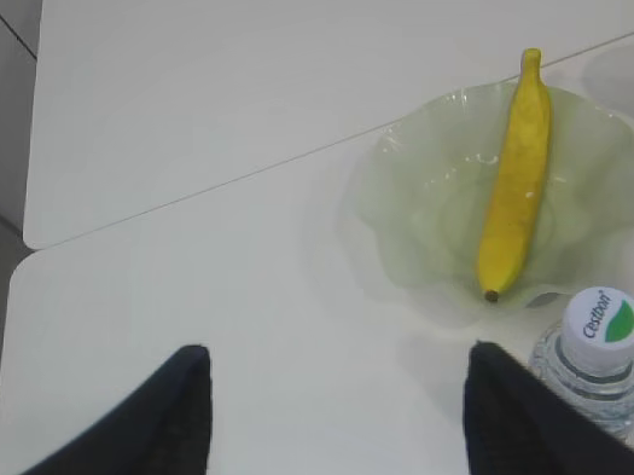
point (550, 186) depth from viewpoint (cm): 49.3
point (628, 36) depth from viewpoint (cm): 57.2
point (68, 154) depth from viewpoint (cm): 70.3
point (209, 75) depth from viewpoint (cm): 71.3
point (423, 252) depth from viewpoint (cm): 49.3
